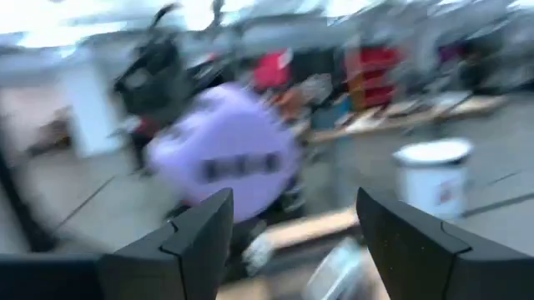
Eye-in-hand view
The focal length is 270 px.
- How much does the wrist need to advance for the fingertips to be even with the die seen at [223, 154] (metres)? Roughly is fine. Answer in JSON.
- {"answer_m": 0.07}
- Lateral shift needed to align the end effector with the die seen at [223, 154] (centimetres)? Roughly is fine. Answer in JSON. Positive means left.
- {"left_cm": 4}
